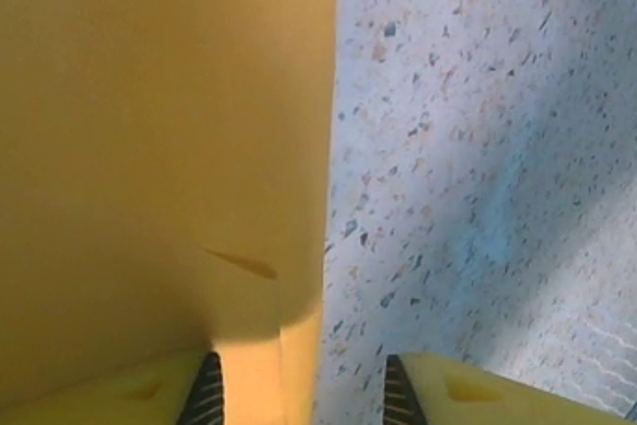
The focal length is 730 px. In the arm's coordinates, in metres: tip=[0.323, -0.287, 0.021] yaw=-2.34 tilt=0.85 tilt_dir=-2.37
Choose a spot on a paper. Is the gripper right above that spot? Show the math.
Paper: pixel (13, 49)
Where the gripper would land: (253, 353)
Offset right in the picture ≈ -0.024 m
Offset up in the picture ≈ 0.052 m
Picture right, in the arm's axes = (cos(yaw), sin(yaw)) = (cos(-2.34), sin(-2.34)) = (-0.696, -0.718)
Picture up, in the arm's axes = (-sin(yaw), cos(yaw)) = (0.718, -0.696)
Move = offset right × picture right + offset up × picture up = -0.024 × (-0.696, -0.718) + 0.052 × (0.718, -0.696) = (0.054, -0.019) m
Target = tip + move = (0.323, -0.287) + (0.054, -0.019) = (0.377, -0.306) m
Length of the move = √(0.054² + (-0.019)²) = 0.057 m
Lined up (within 0.02 m)? 0.057 ≥ 0.02, so no
